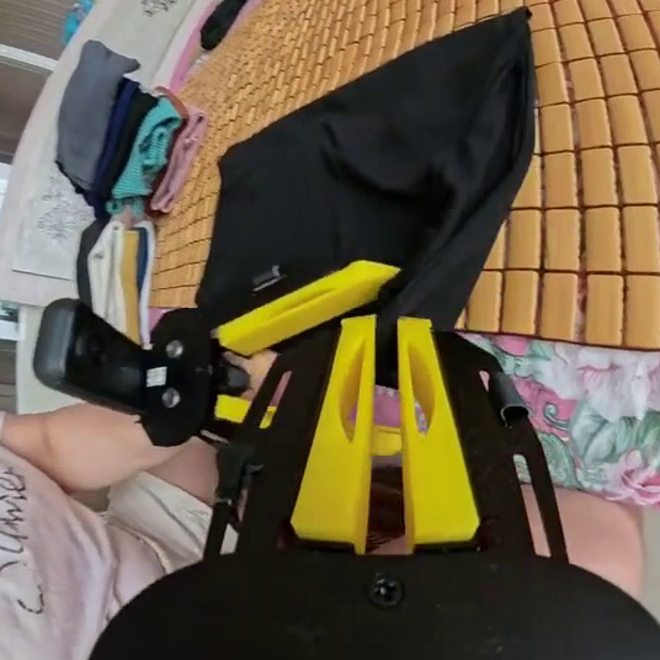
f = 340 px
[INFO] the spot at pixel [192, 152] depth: 28.4 inches
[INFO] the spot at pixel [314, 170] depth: 14.0 inches
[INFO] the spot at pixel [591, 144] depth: 6.2 inches
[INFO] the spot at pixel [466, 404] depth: 3.1 inches
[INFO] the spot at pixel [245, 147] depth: 18.6 inches
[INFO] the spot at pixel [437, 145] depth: 9.3 inches
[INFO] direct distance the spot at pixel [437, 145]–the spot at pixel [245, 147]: 13.5 inches
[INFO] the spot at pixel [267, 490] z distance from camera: 2.7 inches
